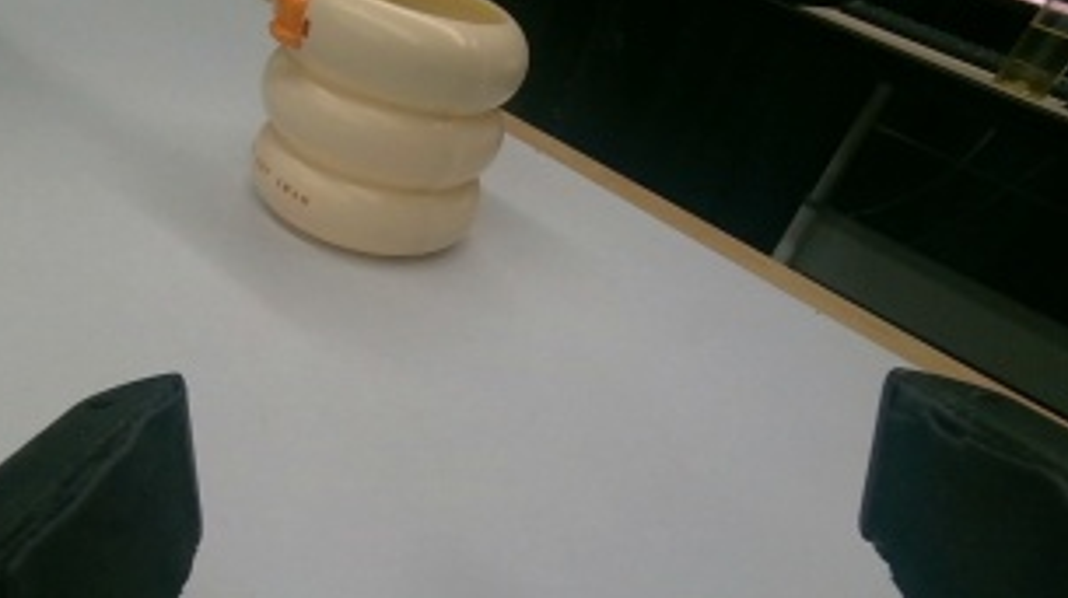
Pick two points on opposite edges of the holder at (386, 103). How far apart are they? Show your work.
True span: about 9.5 cm
Opposite edges: (268, 72), (497, 148)
Span in the image = sqrt((497 - 268)^2 + (148 - 72)^2) = 241 px
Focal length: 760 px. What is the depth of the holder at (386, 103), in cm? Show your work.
Depth = focal length * true span / span in the image = 760 * 9.5 / 241 = 30.0 cm
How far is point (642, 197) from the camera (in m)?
0.54
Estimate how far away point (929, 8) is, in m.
1.36
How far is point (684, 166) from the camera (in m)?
1.70
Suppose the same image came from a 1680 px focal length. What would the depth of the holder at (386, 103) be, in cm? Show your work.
Depth = focal length * true span / span in the image = 1680 * 9.5 / 241 = 66.2 cm
